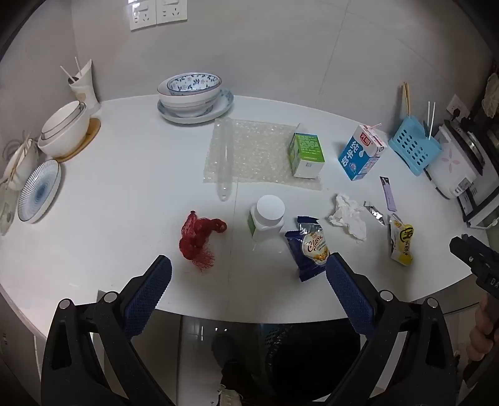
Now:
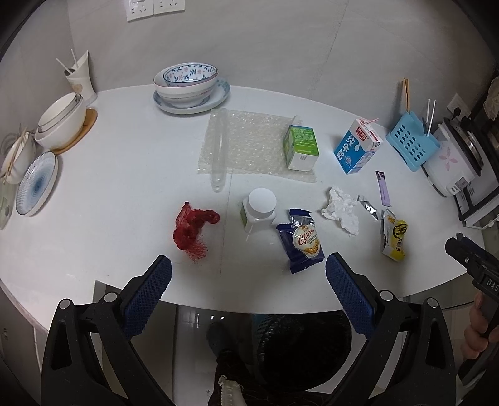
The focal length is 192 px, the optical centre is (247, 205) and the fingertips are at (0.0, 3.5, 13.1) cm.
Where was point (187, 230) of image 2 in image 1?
[194, 239]
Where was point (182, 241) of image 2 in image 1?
[188, 250]
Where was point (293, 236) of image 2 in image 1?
[302, 243]
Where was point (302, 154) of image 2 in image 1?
[308, 161]
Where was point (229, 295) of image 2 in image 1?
[237, 305]
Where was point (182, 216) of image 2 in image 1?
[188, 225]
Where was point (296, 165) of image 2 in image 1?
[302, 172]
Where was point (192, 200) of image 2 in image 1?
[198, 209]
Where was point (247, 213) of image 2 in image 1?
[255, 221]
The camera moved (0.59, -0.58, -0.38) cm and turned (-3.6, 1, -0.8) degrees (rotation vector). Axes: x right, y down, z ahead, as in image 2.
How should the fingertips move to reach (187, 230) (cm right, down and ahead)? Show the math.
In image 1: (194, 239)
Lens distortion: small
Without the rotation = (194, 239) rotated by (3.6, -1, 0.8) degrees = (190, 226)
Parallax in y = 226 - 230 = -4 px, too small to triangulate
Depth: about 26.1 cm
Right of the camera: about -8.5 cm
Down from the camera: about 3.5 cm
From the fingertips = (right, down, depth) - fingertips = (-8.5, 3.5, 26.1) - (0.0, 3.5, 13.1) = (-8.5, 0.0, 13.0) cm
Between the fingers? no
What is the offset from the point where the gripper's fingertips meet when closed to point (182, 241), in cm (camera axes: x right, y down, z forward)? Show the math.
In image 1: (188, 250)
Lens distortion: small
Without the rotation = (188, 250) rotated by (3.6, -1, 0.8) degrees = (185, 237)
Parallax in y = 237 - 241 = -4 px, too small to triangulate
Depth: about 25.6 cm
Right of the camera: about -9.2 cm
Down from the camera: about 5.0 cm
From the fingertips = (right, down, depth) - fingertips = (-9.2, 5.0, 25.6) - (0.0, 3.5, 13.1) = (-9.2, 1.5, 12.5) cm
Between the fingers? no
